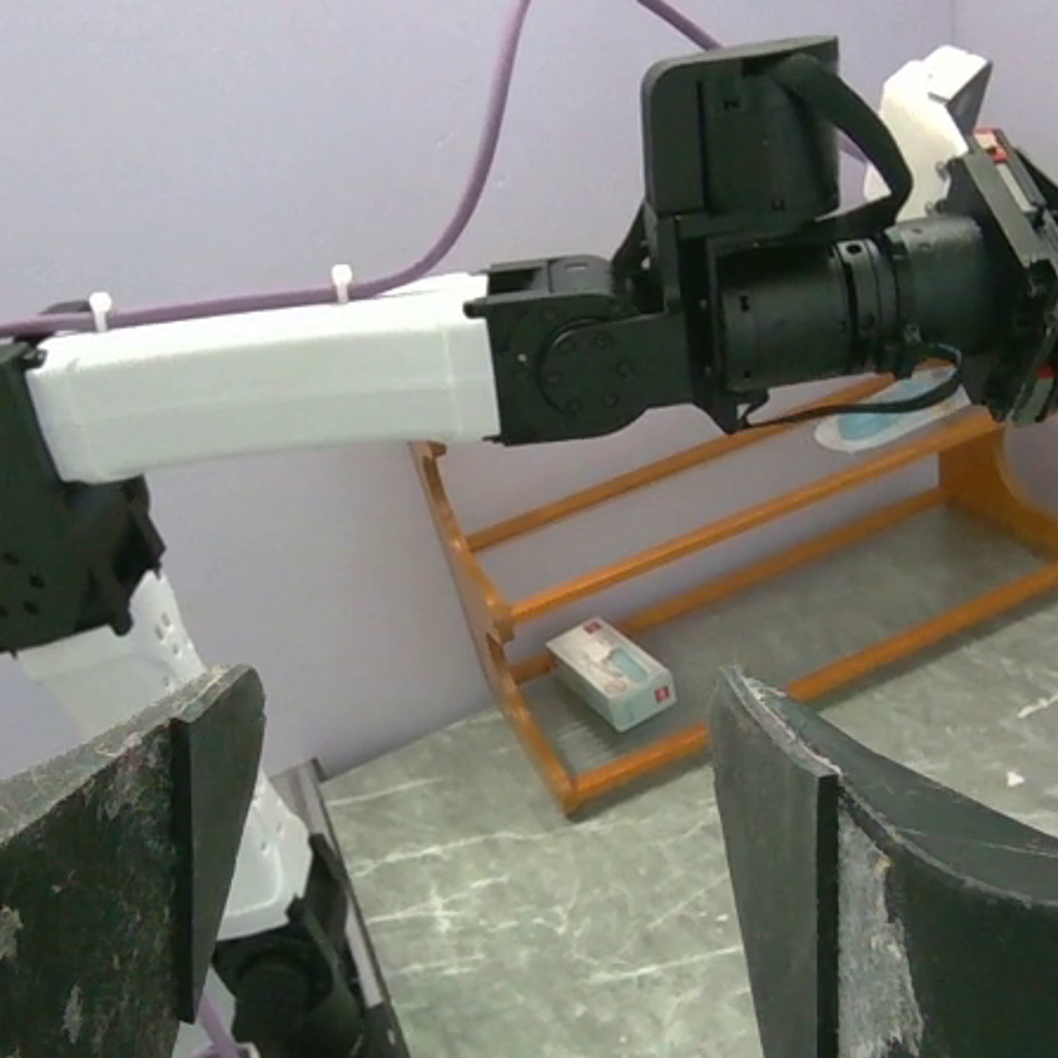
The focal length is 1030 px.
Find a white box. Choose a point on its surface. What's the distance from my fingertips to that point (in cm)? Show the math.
Where the fingertips would meet: at (484, 691), depth ≈ 14.9 cm
White box: at (612, 674), depth ≈ 81.3 cm
Ahead = object depth − fingertip depth = 81.3 − 14.9 = 66.4 cm
Right of the fingertips ≈ 7.6 cm
Down from the fingertips ≈ 7.0 cm
Total distance = √(ahead² + right² + down²) = √(66.4² + 7.6² + 7.0²) = 67.2 cm
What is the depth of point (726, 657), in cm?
86.8
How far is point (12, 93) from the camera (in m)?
0.631
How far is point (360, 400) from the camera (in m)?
0.390
